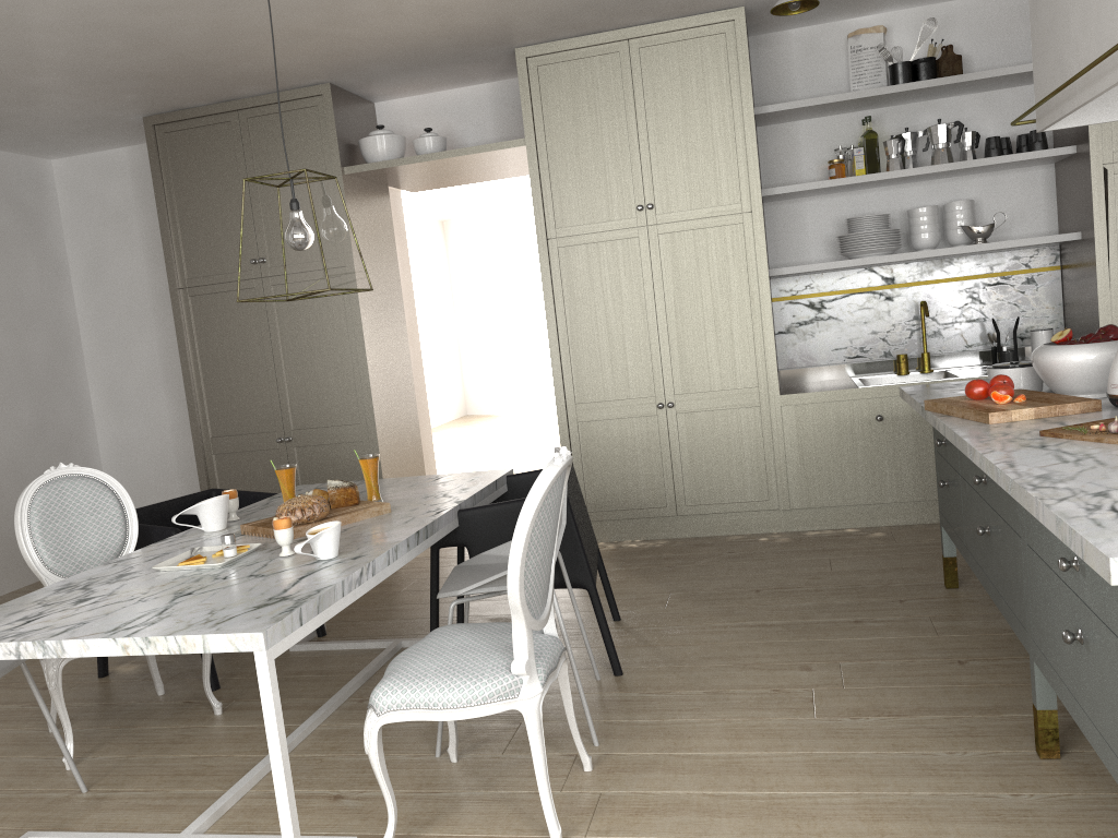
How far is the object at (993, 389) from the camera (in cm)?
264.4
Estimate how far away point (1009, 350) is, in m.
4.385
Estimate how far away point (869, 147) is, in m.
4.491
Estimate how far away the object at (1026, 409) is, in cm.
264.2
